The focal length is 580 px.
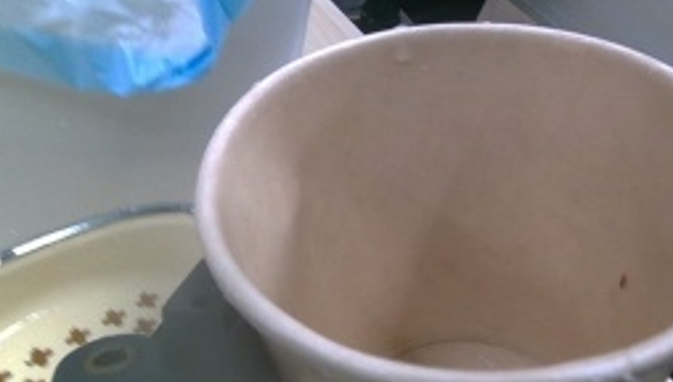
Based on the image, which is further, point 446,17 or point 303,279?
point 446,17

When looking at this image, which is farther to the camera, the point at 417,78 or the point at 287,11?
the point at 287,11

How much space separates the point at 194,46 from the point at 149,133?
0.216 ft

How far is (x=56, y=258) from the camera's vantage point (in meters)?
0.209

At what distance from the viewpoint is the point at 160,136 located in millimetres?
237

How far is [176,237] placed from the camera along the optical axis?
8.81 inches

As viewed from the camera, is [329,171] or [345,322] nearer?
[329,171]

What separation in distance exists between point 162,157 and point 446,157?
0.156m

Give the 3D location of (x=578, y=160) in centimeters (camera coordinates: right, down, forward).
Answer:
(4.4, -0.6, 10.0)

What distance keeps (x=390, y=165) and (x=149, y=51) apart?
10.0 centimetres

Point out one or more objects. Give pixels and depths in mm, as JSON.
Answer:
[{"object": "cup", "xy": [486, 274], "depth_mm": 143}]

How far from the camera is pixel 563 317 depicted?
5.11 inches

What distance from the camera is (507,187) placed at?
120 millimetres

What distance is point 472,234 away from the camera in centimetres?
13.5

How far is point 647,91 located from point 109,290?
7.74 inches

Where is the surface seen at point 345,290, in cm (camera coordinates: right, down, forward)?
(0.2, 2.2, 13.0)

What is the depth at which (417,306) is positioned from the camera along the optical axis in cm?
15.3

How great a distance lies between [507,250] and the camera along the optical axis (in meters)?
0.134
